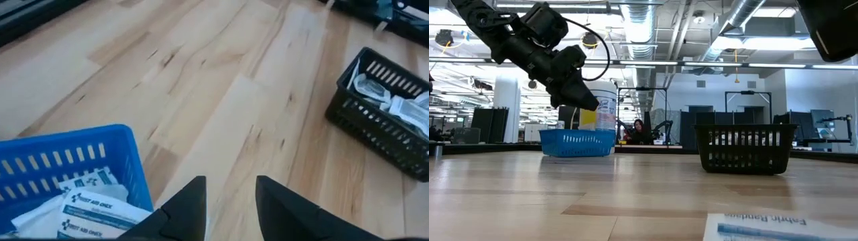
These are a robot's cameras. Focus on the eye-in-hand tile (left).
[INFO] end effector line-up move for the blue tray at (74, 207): 0.092 meters to the left and 0.032 meters down
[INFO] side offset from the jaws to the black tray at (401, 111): 0.208 meters to the right
